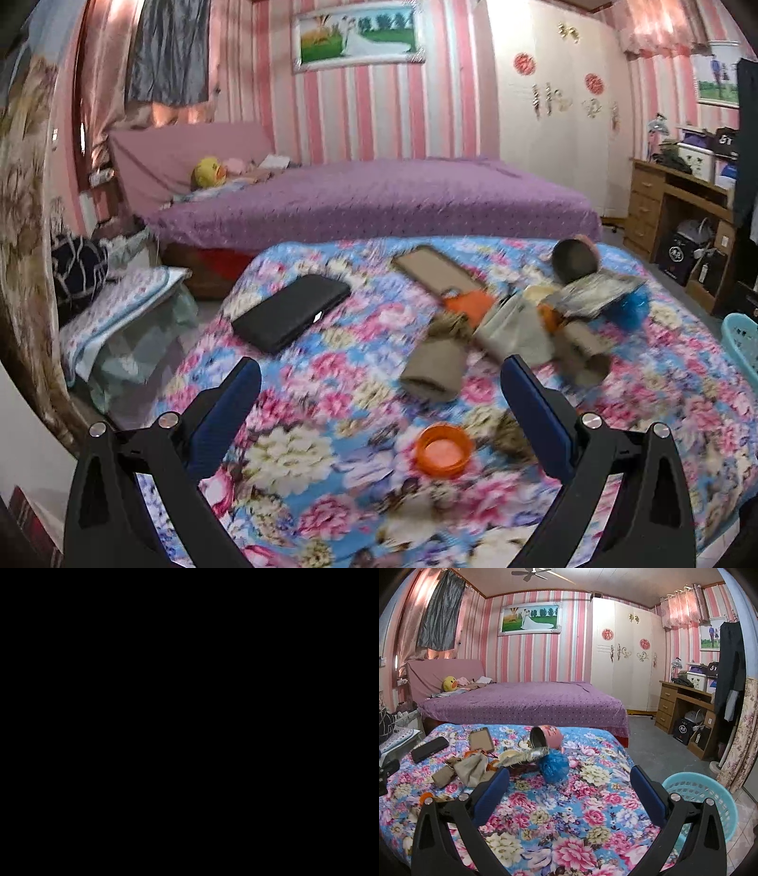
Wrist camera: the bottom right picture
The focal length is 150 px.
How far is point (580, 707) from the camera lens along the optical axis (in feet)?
3.49

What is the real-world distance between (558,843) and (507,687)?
1.99m

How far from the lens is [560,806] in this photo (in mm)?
229

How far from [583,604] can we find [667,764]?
3238mm

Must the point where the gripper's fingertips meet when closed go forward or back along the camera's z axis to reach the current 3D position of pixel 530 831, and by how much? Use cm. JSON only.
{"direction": "forward", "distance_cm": 4.4}

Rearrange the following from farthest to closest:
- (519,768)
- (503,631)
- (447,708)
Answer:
(503,631)
(447,708)
(519,768)

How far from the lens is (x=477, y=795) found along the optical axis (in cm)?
6.5

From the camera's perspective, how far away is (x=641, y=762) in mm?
1185

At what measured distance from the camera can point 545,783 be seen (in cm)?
28.3

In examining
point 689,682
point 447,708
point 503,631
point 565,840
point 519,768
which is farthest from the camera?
point 503,631

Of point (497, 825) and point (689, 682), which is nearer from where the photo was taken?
point (497, 825)

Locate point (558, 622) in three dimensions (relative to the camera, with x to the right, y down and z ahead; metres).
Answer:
(-0.222, -2.069, 2.462)

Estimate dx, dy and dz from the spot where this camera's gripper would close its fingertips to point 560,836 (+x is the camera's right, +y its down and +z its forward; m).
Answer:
(-0.013, 0.133, 0.041)

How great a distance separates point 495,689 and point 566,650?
68.02 inches

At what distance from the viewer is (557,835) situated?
0.560ft

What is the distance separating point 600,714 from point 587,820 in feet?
3.06

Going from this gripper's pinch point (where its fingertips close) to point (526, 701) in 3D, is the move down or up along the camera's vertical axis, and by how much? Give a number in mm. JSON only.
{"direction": "up", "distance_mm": 203}

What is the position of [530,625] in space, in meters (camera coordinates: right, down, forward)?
(-0.794, -2.009, 2.441)

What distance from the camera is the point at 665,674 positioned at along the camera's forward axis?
2.39 m

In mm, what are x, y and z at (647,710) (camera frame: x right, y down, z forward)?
(1562, -260, 2587)

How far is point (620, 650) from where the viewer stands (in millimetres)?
2204

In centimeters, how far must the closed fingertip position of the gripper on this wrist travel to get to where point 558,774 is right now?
15.8

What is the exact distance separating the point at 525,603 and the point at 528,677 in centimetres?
172.9

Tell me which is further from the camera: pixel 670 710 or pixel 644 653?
pixel 644 653

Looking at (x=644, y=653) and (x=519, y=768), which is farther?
(x=644, y=653)

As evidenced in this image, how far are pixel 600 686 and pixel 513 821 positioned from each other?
7.976ft

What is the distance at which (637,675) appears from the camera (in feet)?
7.75
